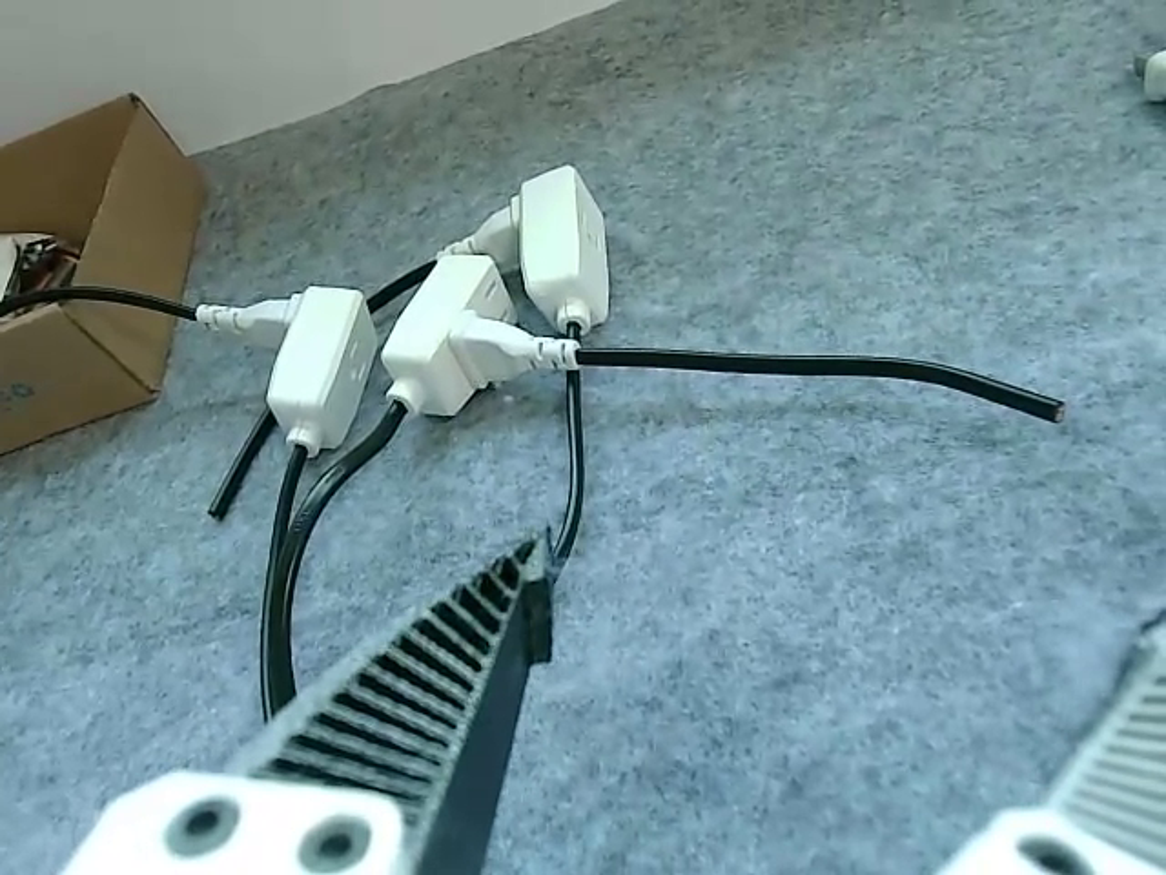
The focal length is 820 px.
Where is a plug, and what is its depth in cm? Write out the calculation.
Position in the image: (321, 369)
Opposite edges: (296, 444), (348, 290)
Apparent size = √((348 - 296)² + (444 - 290)²) = 163 px
True size ≈ 5.3 cm
Distance from the camera = focal length · true size / apparent size = 820 · 5.3 / 163 = 26.7 cm
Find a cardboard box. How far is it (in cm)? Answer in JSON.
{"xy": [86, 181], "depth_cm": 37.8}
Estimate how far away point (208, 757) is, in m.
0.21
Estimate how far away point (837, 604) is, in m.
0.19
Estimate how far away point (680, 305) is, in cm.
26.2
